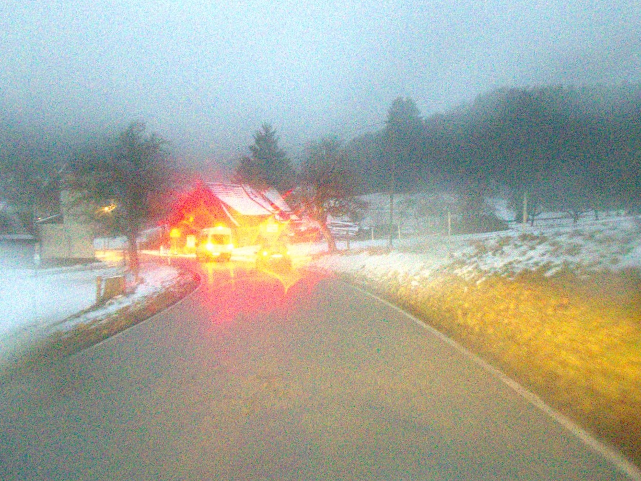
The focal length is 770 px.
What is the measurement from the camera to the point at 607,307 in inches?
344

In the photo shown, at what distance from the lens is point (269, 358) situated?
33.6 ft

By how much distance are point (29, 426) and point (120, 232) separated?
51.9m

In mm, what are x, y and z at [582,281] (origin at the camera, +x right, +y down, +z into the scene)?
(3533, 531, 10294)

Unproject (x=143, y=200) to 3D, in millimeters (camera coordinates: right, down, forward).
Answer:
(-13741, -2935, 60592)

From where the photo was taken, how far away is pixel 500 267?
15323mm

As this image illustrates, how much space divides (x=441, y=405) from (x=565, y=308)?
3.36 meters

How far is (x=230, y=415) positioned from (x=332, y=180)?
40174 mm

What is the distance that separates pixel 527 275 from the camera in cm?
1277

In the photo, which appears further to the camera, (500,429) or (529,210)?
(529,210)

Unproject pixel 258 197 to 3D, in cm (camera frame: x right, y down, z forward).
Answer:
(-479, -318, 5996)

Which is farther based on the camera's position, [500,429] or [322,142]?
[322,142]

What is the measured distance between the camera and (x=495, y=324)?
11445 mm

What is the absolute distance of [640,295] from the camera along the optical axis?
27.5ft

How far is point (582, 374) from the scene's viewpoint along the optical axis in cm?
771

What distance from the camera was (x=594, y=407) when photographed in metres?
6.82

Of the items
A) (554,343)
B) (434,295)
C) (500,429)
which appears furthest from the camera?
(434,295)

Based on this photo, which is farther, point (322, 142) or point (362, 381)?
point (322, 142)

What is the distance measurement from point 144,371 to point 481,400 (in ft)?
13.5

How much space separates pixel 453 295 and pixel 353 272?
16.4 metres

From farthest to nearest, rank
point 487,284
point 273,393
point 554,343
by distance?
point 487,284, point 554,343, point 273,393

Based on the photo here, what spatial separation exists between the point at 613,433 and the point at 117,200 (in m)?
60.2

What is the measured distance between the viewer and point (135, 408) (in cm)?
734
